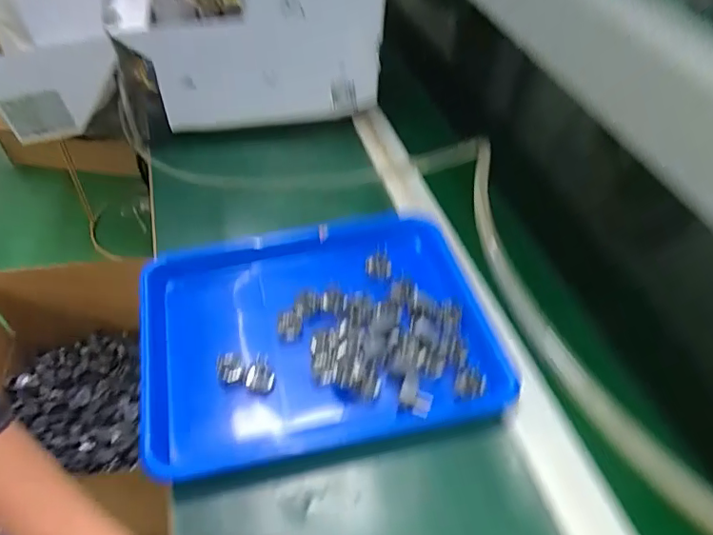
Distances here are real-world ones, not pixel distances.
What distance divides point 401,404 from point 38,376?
917mm

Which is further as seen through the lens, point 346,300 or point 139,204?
point 139,204

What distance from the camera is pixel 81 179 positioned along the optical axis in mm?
1937

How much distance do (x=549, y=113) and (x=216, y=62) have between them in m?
0.988

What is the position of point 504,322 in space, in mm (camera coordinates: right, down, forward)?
(157, 59, 587)

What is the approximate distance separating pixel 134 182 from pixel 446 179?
5.214ft

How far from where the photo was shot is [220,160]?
0.779 meters

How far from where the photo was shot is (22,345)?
114.2 centimetres

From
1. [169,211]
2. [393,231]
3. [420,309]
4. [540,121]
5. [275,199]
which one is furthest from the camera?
[540,121]

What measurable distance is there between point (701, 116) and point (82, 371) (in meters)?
1.112

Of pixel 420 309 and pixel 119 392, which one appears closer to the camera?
pixel 420 309

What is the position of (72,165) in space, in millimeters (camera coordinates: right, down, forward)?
(-1042, -376, 1902)

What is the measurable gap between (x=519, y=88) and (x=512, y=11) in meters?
0.232

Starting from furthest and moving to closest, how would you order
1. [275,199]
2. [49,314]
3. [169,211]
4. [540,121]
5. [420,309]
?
[540,121] → [49,314] → [169,211] → [275,199] → [420,309]

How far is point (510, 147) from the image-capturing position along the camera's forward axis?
156.0 centimetres

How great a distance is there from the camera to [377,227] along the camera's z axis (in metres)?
0.609

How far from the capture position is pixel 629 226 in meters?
1.585

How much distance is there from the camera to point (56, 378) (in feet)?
3.503

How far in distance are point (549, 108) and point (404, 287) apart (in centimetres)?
106.1

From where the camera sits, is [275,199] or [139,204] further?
[139,204]

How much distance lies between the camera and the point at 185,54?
2.490 ft

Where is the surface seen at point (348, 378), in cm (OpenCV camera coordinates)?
(-0.7, 10.1, 48.8)

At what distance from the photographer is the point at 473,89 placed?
1.311 meters
